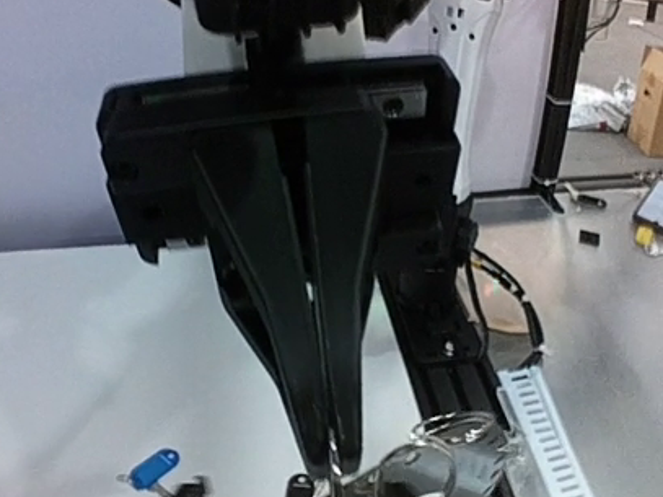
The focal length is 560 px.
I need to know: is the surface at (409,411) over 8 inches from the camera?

yes

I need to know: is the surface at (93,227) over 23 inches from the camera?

yes

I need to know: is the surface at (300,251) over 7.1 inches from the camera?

no

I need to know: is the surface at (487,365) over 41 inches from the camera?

no

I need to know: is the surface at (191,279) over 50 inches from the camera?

no

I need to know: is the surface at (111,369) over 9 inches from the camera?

yes

